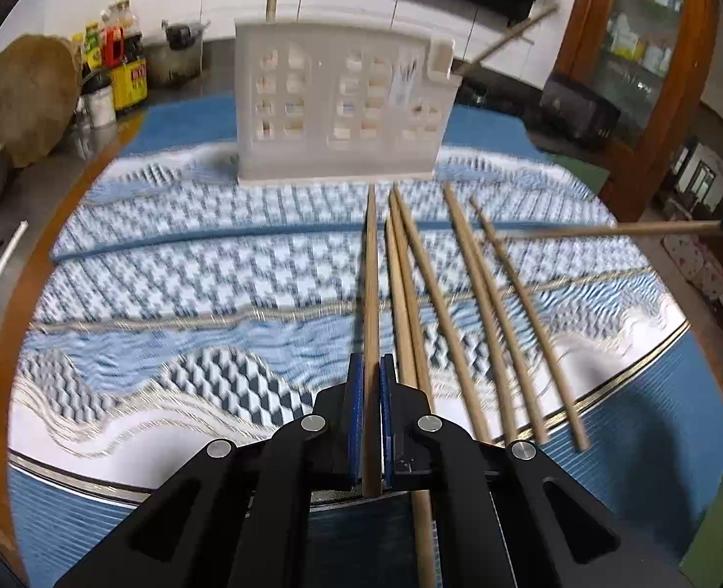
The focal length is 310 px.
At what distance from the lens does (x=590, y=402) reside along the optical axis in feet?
0.504

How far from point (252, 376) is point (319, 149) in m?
0.182

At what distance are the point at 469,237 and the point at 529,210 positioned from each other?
0.116 m

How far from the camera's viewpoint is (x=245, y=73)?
163 mm

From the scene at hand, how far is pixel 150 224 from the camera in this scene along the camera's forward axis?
19.2 centimetres

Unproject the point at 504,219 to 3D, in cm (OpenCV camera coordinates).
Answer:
(13.7, -7.2, 26.4)

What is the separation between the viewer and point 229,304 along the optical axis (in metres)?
0.165

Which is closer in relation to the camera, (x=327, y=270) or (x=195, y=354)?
(x=195, y=354)

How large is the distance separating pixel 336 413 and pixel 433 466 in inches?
1.38

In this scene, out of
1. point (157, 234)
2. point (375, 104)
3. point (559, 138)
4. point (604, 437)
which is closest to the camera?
point (604, 437)

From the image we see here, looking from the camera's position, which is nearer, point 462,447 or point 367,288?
point 462,447

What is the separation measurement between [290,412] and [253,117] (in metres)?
0.203

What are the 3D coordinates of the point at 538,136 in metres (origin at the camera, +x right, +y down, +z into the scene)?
(0.519, -0.464, 0.702)

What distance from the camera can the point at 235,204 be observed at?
0.218m

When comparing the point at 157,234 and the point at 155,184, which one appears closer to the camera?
the point at 157,234

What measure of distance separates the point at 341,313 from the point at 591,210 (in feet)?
1.318

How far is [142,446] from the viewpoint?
0.345ft

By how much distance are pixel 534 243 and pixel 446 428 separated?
0.780 ft

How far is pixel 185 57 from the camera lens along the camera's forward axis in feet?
1.741

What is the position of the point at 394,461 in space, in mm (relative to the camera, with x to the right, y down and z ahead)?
(8, 43, 70)

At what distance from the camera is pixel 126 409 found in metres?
0.114

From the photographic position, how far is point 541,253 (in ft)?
0.800

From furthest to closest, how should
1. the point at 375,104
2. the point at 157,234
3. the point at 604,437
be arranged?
1. the point at 375,104
2. the point at 157,234
3. the point at 604,437
